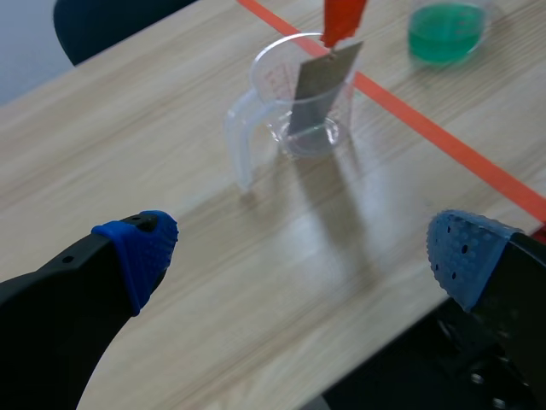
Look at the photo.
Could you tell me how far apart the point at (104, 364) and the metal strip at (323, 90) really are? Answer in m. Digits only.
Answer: 0.283
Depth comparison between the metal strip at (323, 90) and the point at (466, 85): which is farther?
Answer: point at (466, 85)
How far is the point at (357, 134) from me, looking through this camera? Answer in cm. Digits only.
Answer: 34.2
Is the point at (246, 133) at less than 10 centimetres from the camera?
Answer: no
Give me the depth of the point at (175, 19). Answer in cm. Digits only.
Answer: 54.8
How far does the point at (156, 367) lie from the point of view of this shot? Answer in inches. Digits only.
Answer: 10.4
